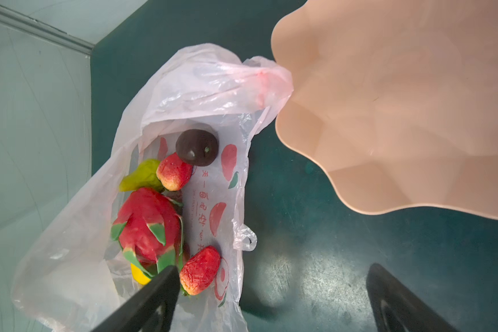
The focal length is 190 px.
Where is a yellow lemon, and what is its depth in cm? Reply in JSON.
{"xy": [139, 276], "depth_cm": 34.9}
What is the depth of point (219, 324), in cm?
30.5
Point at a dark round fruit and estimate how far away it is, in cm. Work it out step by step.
Position in the image: (196, 147)
Endpoints: (176, 144), (218, 151)
Size in pixels = sqrt((218 - 176)^2 + (151 - 144)^2) = 43 px
True size ≈ 6.5 cm
Depth = focal length * true size / size in pixels = 190 * 6.5 / 43 = 28.7 cm
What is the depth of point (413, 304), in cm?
6.8
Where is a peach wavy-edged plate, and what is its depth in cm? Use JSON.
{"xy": [420, 104], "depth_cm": 19.0}
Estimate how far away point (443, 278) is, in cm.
18.1
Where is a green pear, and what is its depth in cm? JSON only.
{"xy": [142, 177], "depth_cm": 36.0}
